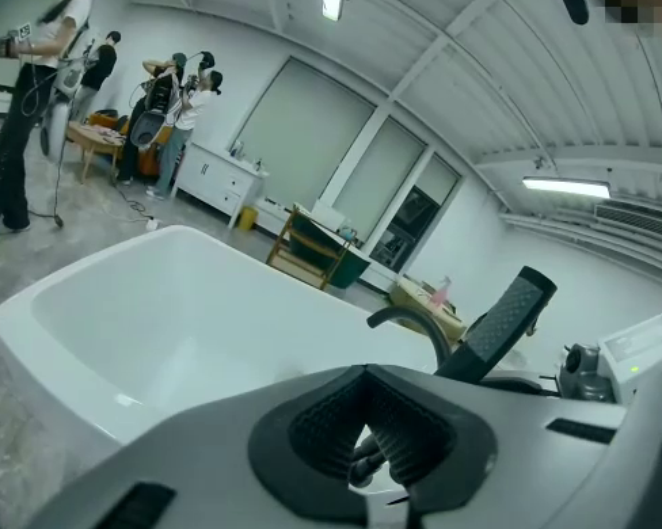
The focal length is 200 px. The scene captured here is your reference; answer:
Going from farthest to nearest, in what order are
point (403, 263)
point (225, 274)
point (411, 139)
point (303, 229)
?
1. point (403, 263)
2. point (411, 139)
3. point (303, 229)
4. point (225, 274)

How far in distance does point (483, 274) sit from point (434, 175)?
7.129 feet

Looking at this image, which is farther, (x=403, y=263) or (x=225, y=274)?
(x=403, y=263)

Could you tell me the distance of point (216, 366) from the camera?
29.68 inches

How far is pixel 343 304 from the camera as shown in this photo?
2.877 feet

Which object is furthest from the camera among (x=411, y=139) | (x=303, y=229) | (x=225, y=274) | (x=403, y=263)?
(x=403, y=263)

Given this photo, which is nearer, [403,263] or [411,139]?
[411,139]

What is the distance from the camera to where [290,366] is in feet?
2.783

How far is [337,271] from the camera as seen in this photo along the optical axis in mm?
2536

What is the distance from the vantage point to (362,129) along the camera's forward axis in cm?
263.8

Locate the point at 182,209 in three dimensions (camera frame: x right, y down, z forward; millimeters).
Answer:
(-1755, -644, 2158)

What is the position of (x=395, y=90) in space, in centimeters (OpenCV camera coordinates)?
(77.6, -232.8, 215.7)

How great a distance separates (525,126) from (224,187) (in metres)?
3.526

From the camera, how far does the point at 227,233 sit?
2.301 metres

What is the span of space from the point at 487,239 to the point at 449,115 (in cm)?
234.6

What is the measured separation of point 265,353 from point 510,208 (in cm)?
427.9

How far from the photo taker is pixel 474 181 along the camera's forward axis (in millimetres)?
2881

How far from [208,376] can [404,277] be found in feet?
10.355

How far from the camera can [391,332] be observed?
930mm

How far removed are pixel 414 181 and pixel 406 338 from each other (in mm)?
2713

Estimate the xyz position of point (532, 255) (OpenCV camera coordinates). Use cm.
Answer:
(341.7, -18.0, 253.0)

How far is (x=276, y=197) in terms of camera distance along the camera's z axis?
2960 millimetres

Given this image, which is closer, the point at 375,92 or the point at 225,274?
the point at 225,274
